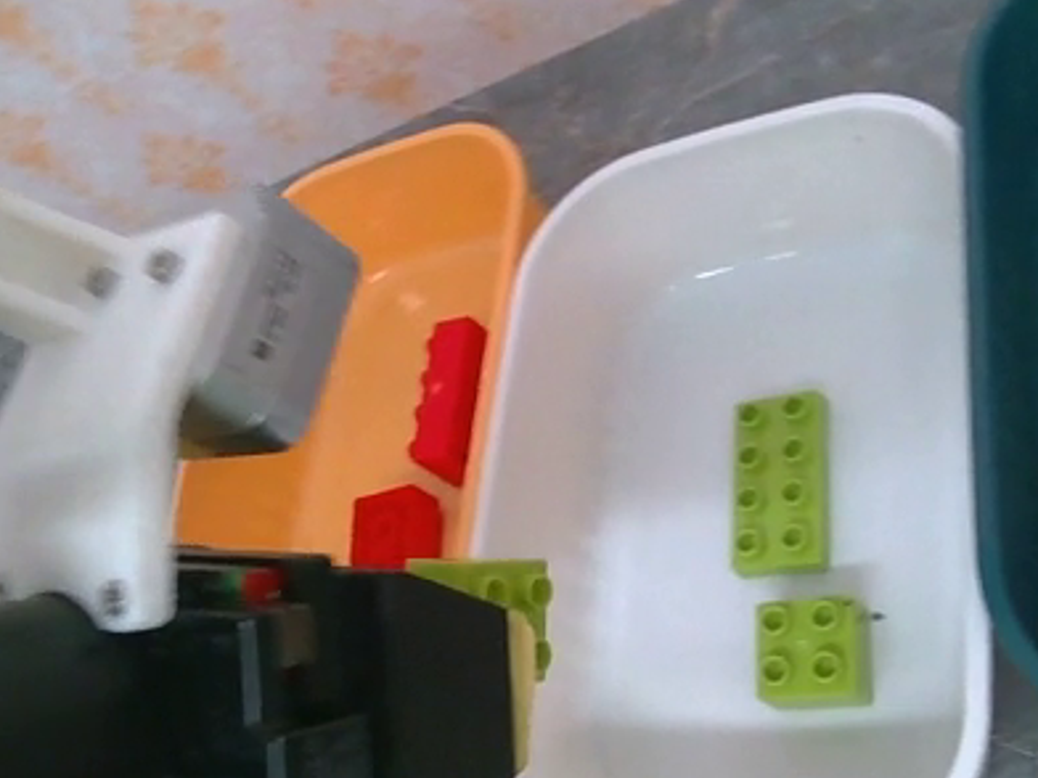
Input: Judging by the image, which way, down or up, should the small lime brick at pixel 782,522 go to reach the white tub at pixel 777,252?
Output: Up.
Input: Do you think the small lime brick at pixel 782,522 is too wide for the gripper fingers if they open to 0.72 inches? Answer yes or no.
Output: Yes.
